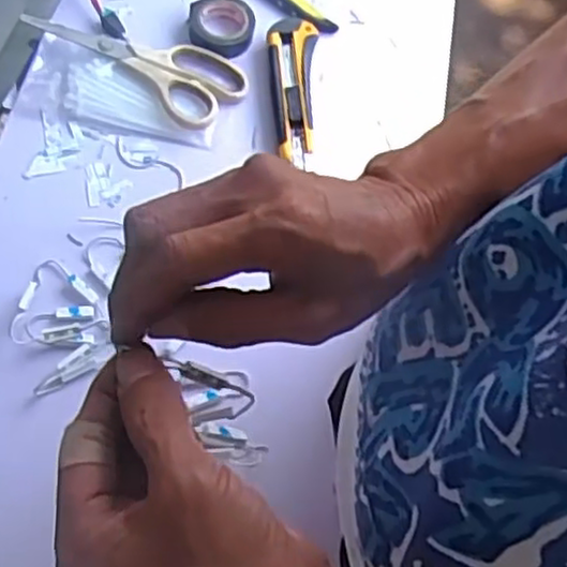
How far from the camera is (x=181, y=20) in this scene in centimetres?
63.4

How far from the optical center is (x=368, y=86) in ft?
2.087

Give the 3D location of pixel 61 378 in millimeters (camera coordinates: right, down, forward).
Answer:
(-145, 62, 488)

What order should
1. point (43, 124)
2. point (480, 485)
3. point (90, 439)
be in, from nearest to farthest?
point (480, 485)
point (90, 439)
point (43, 124)

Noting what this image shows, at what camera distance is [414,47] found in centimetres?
66.6

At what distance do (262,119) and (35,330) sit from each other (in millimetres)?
242

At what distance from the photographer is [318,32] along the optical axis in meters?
0.632

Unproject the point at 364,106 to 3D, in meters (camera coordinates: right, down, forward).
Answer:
(0.067, -0.147, 0.623)

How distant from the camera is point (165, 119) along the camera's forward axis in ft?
1.909

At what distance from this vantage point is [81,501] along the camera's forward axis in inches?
10.95

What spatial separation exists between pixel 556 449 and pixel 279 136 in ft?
1.294

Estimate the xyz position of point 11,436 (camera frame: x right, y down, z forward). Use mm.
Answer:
(-173, 97, 474)

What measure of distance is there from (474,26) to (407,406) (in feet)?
5.279

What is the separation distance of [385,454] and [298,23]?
1.378 ft

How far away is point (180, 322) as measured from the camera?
0.296 metres

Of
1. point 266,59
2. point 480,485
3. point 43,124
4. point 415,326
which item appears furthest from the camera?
point 266,59

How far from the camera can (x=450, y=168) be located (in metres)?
0.340

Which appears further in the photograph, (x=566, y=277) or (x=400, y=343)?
(x=400, y=343)

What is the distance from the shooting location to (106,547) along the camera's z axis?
265 mm

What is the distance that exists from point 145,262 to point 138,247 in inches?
0.44

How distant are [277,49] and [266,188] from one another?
37.2cm

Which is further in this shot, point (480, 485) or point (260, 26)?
point (260, 26)

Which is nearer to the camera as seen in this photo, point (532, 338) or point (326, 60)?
point (532, 338)
